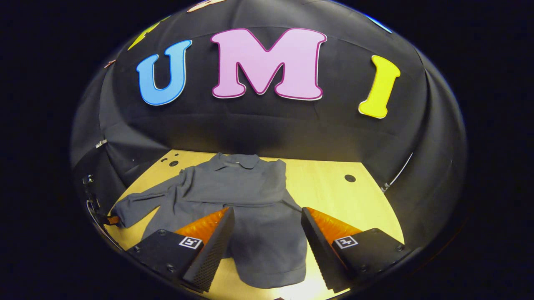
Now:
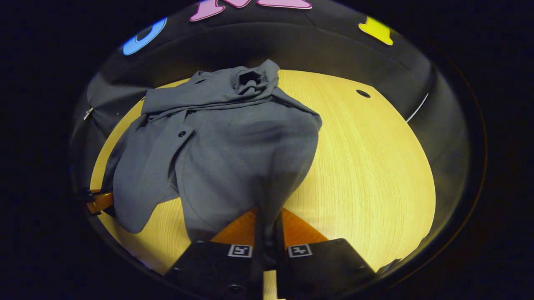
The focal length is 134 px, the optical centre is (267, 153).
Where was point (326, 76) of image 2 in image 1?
[321, 164]
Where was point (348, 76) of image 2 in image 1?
[340, 159]
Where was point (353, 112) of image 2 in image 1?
[336, 205]
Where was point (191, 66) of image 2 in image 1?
[210, 144]
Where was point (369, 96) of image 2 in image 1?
[354, 179]
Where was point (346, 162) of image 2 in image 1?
hidden
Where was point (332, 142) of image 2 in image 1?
hidden
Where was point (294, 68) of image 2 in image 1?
[296, 157]
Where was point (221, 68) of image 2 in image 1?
[236, 152]
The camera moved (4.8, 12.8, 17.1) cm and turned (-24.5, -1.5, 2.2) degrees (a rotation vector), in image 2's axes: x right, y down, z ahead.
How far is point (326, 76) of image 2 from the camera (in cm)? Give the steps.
Same point in image 1: (321, 164)
Lens distortion: too large to triangulate
Depth ≈ 40.0 cm
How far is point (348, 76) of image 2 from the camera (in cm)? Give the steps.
Same point in image 1: (340, 159)
Lens distortion: too large to triangulate
Depth ≈ 39.1 cm
